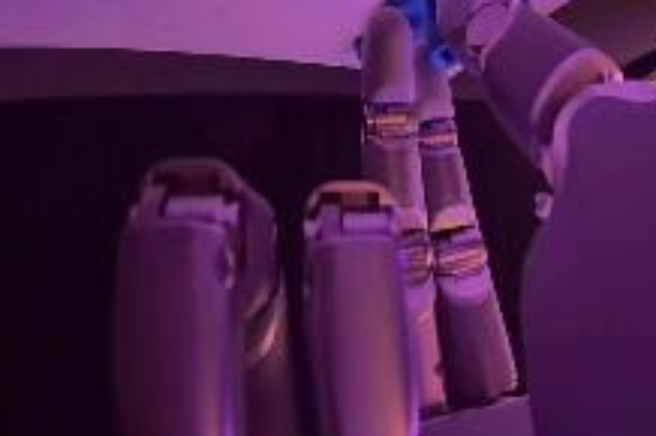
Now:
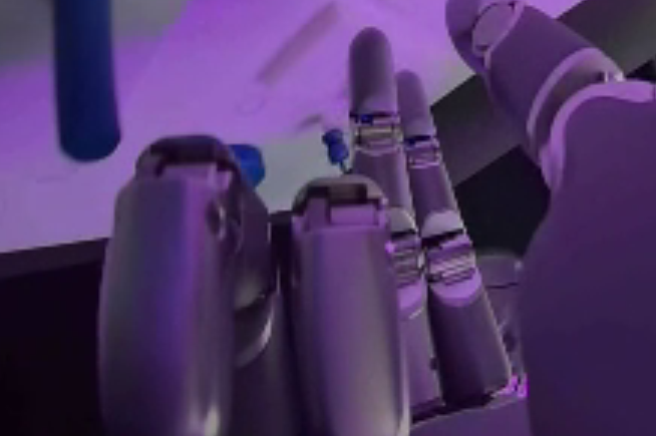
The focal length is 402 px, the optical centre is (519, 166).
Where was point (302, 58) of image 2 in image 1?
out of view
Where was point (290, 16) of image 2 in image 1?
out of view
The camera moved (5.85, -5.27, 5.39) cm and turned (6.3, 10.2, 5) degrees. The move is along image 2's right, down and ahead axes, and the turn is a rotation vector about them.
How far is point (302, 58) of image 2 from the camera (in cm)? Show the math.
Same point in image 1: out of view, so can't triangulate
Depth ≈ 17.1 cm
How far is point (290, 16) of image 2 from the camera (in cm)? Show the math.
Same point in image 1: out of view, so can't triangulate
Depth ≈ 14.4 cm
